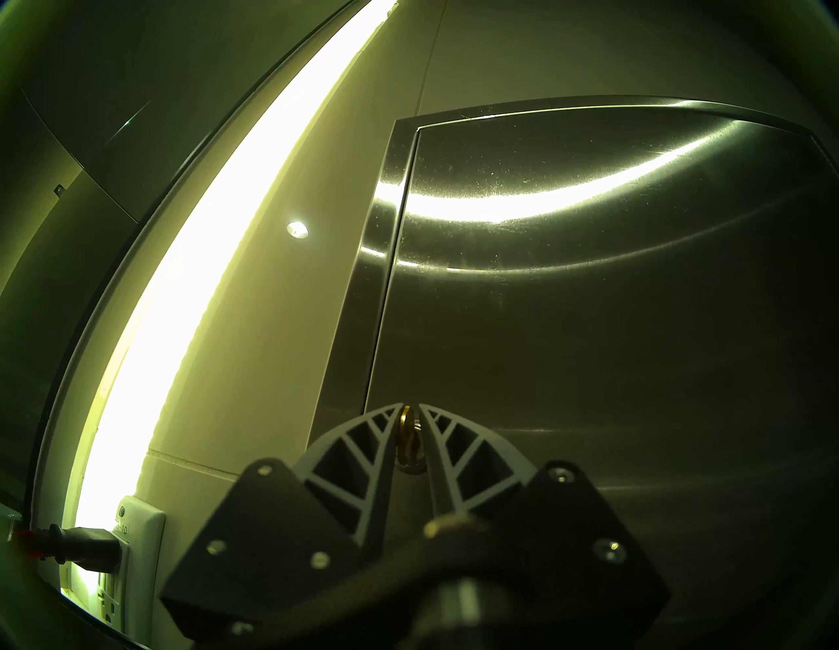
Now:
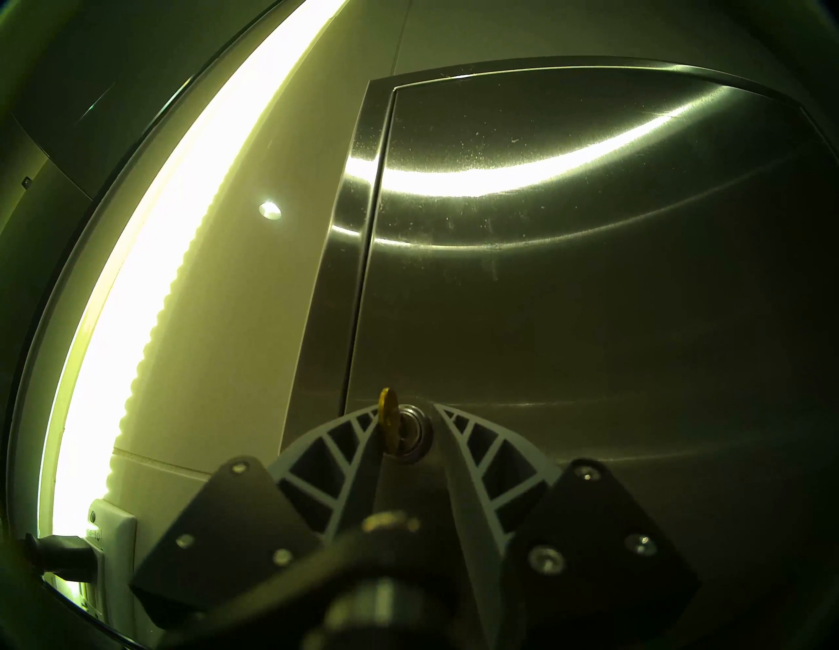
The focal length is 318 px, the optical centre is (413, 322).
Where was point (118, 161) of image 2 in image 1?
[162, 186]
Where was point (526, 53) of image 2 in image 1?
[542, 93]
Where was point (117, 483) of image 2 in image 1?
[147, 481]
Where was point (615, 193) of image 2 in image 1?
[618, 230]
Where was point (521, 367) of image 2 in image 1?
[523, 389]
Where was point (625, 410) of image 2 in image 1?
[618, 431]
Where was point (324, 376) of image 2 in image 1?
[346, 391]
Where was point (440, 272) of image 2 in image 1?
[453, 301]
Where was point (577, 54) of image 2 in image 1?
[590, 93]
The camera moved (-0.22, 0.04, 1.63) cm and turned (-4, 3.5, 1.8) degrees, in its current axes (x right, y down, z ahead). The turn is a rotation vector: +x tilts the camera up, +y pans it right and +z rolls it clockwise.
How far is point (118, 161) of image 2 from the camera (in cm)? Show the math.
Match in image 1: (162, 186)
Lens distortion: too large to triangulate
Depth by eye ≈ 18.3 cm
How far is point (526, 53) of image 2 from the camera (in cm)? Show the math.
Match in image 1: (542, 93)
Lens distortion: too large to triangulate
Depth by eye ≈ 23.3 cm
